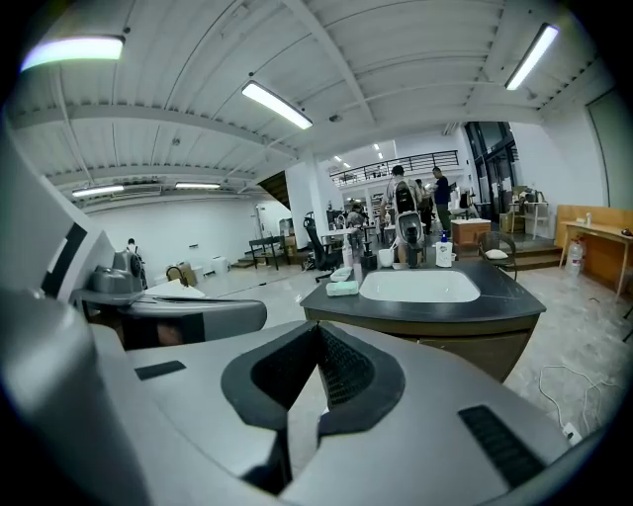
In camera coordinates, the point at column 241, row 252 has a depth of 17.5 feet.
The distance from the camera to the point at column 233, row 277 exceeds that to the point at column 255, row 114 by 6.4 feet.
Behind the point at column 448, row 256, at a greater camera distance, sits the point at column 231, row 121, by 3.9 feet.
In this photo, of the point at column 392, row 308 and the point at column 285, row 303, the one closer to the camera is the point at column 392, row 308.
Straight-line distance, the point at column 233, row 277 to the point at column 448, row 256: 14.3 feet.
